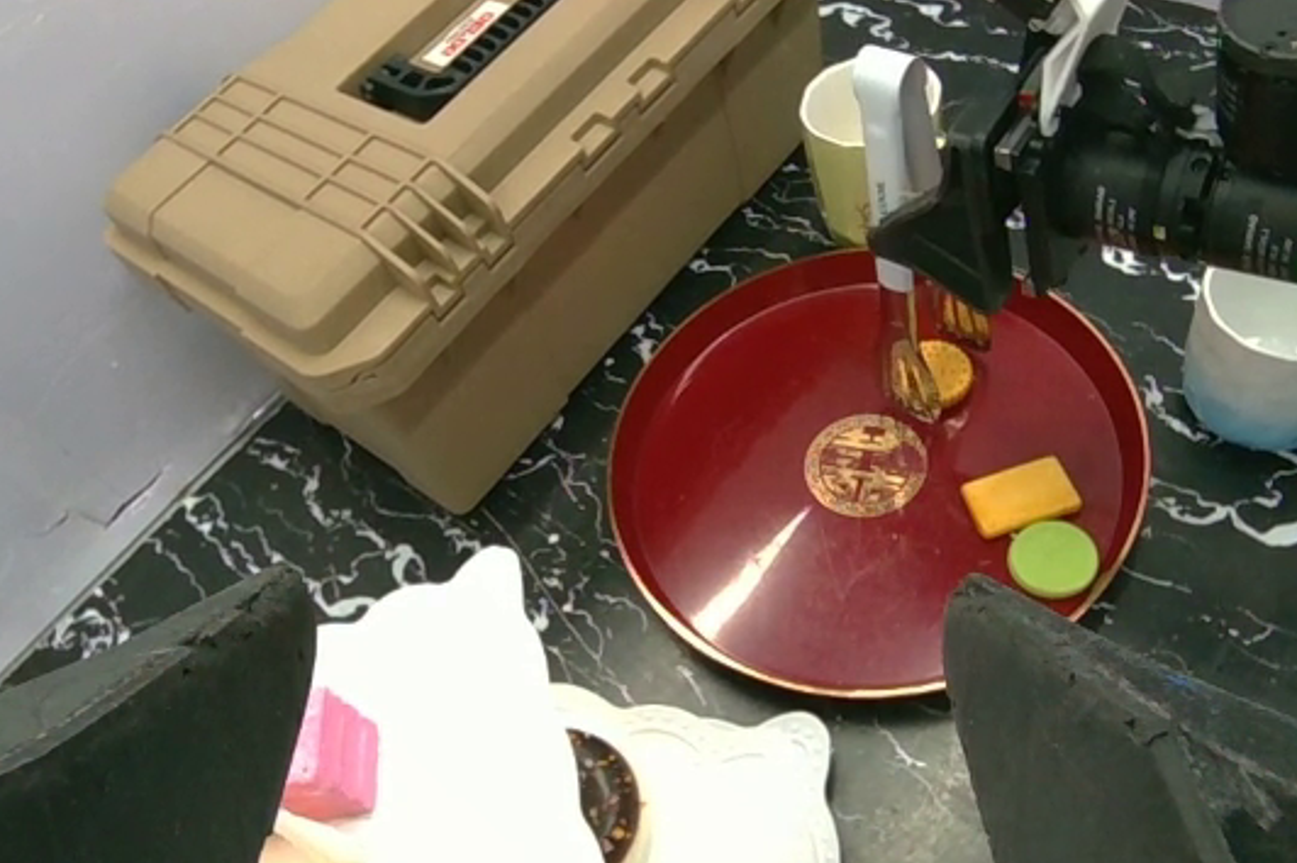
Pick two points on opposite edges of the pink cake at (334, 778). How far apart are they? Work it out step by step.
Actual size ≈ 3.3 cm
Edges: (322, 823), (354, 708)
Apparent size = √((354 − 322)² + (823 − 708)²) = 119 px
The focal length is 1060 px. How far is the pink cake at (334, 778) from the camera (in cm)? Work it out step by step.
Distance from the camera = focal length × actual size ÷ apparent size = 1060 × 3.3 ÷ 119 = 29.4 cm
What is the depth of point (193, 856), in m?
0.110
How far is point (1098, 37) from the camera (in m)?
0.389
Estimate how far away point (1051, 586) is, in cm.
54.5
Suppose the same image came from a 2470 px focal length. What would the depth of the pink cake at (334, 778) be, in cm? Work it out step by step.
Distance from the camera = focal length × actual size ÷ apparent size = 2470 × 3.3 ÷ 119 = 68.5 cm
